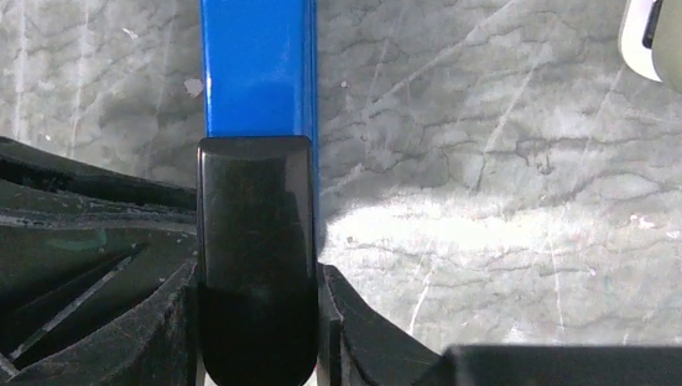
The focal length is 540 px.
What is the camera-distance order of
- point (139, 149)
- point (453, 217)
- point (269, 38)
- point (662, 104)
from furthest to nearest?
point (139, 149), point (453, 217), point (662, 104), point (269, 38)

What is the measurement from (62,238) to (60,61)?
0.093 m

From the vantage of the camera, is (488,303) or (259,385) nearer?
(259,385)

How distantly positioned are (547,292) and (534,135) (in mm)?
54

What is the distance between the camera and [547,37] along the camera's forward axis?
0.517ft

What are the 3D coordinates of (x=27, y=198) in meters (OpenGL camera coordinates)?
(-0.080, -0.001, -0.130)

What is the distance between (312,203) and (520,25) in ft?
0.277

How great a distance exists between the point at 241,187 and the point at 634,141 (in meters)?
0.115

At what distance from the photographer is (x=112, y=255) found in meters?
0.154

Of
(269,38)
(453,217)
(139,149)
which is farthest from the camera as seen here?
(139,149)

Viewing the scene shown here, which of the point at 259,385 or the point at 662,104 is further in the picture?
the point at 662,104

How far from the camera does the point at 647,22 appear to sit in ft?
0.466

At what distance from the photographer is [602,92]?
0.160 m

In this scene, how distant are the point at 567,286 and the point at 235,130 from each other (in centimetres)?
12.5

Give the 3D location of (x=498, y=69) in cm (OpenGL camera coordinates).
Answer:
(4.6, 3.6, -16.4)

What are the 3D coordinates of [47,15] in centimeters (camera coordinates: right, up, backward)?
(-11.2, 6.8, -19.5)

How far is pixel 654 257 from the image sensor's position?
0.567 feet

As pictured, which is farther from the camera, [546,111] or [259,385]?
[546,111]

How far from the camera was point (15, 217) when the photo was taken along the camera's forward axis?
0.123m

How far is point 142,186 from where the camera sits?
16.7cm

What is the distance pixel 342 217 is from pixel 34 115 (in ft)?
0.447

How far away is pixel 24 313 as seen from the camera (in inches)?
5.56

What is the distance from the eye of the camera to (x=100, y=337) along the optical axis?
0.292 ft
